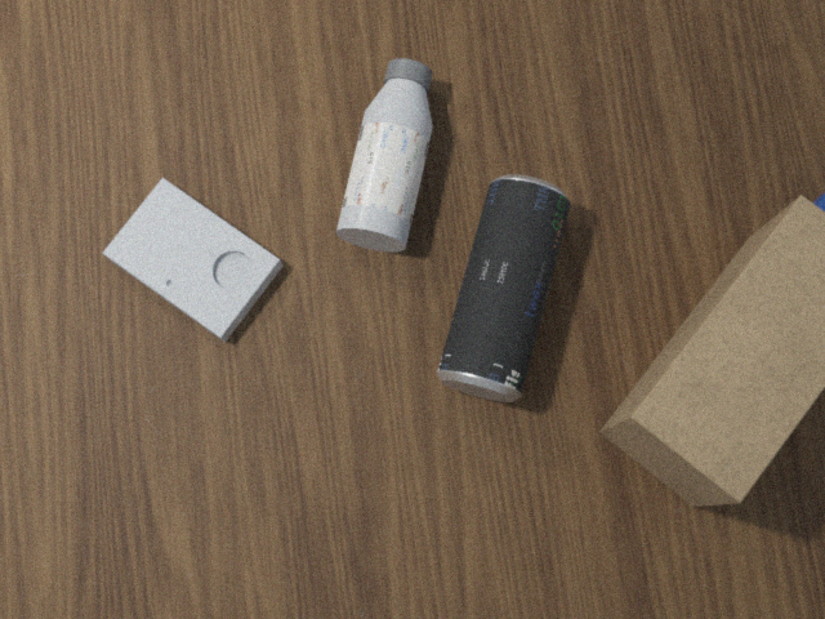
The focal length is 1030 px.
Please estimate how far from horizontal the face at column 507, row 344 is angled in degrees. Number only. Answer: 20
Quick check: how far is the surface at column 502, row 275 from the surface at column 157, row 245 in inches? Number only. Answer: 8.7
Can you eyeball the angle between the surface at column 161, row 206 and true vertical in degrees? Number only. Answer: 90
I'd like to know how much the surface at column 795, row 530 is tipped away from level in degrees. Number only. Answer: 0
